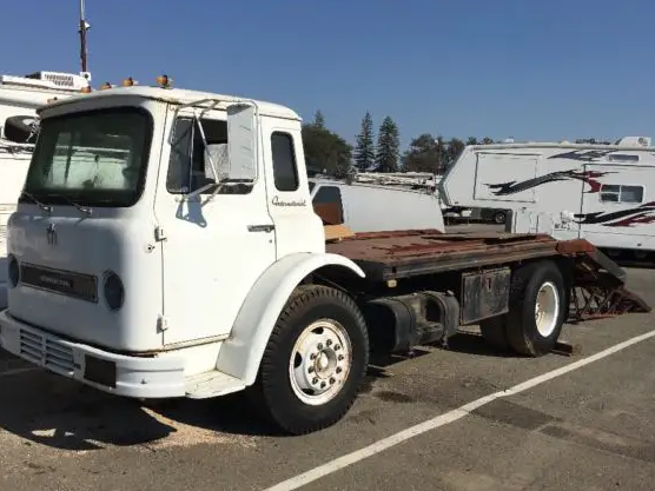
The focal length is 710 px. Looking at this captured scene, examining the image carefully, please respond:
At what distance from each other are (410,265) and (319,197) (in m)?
6.18

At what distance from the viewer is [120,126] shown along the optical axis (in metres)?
4.77

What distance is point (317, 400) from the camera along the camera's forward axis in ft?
17.3

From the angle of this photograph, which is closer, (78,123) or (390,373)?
(78,123)

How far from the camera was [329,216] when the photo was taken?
769cm

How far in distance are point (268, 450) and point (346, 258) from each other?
168cm

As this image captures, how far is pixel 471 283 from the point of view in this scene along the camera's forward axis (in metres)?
7.09

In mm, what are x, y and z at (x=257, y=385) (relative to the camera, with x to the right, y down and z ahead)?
(-490, 981, 4952)

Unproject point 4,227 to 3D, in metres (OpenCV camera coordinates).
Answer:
(-3.62, -0.20, 7.91)

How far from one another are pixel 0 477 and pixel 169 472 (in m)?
1.03

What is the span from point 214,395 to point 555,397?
11.3 feet

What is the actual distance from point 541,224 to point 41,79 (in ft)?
44.9

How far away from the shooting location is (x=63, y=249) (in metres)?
4.78

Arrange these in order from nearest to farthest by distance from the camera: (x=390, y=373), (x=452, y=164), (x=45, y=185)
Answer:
(x=45, y=185)
(x=390, y=373)
(x=452, y=164)

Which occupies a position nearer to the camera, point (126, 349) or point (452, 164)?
point (126, 349)

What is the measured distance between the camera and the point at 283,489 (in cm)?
431

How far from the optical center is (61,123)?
17.3ft

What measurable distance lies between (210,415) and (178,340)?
1239 millimetres

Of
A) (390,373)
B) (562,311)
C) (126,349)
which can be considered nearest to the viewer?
(126,349)

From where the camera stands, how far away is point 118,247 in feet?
14.3

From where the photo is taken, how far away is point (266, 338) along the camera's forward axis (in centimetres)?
480

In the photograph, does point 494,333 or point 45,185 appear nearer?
point 45,185

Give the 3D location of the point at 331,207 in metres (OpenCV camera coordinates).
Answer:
(0.04, -0.41, 7.80)
